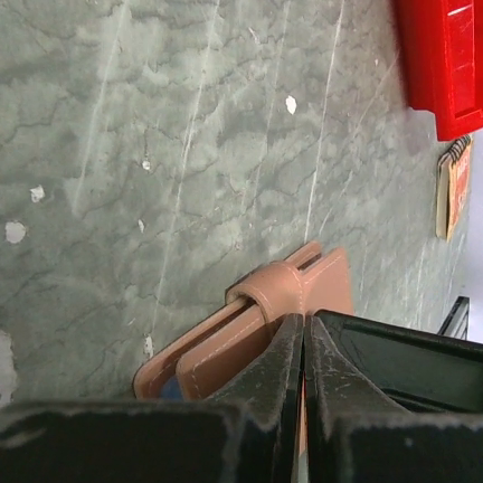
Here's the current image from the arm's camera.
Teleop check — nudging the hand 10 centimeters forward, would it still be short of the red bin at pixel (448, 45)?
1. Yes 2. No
1
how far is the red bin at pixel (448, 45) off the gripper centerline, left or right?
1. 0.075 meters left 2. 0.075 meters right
2
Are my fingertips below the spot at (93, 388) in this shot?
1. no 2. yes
1
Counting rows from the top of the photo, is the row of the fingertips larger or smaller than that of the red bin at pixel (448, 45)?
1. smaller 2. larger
2
